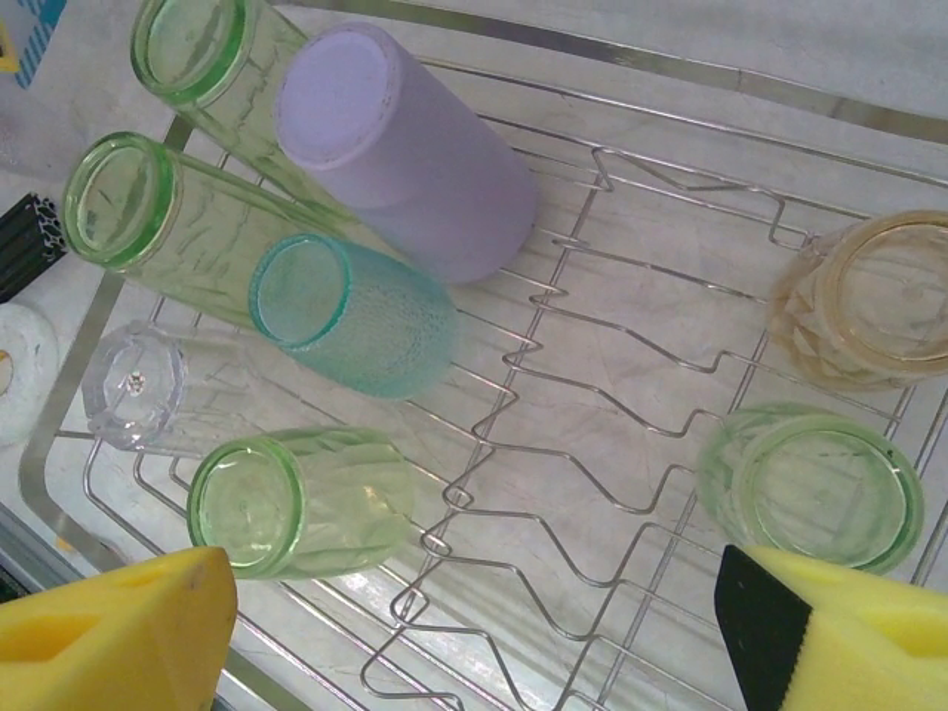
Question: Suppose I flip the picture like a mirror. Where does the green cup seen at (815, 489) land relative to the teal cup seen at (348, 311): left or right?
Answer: left

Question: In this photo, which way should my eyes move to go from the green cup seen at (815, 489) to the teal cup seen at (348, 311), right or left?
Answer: left

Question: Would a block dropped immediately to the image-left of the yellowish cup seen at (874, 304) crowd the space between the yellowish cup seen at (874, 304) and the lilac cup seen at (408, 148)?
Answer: yes

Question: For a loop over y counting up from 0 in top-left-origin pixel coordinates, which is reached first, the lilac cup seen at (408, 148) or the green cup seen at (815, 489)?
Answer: the lilac cup

